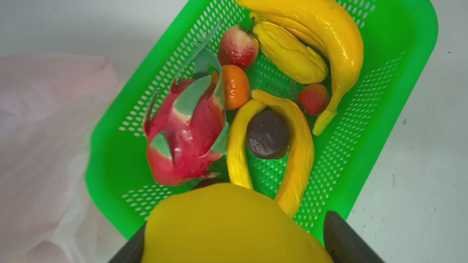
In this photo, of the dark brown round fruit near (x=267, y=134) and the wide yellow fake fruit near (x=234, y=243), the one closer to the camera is the wide yellow fake fruit.
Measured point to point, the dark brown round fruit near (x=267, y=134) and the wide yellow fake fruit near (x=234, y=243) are 0.177 metres apart.
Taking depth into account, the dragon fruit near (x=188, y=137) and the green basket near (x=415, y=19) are 0.265 metres apart.
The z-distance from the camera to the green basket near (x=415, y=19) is 0.208 metres.
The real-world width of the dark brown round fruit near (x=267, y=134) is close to 0.052 metres.
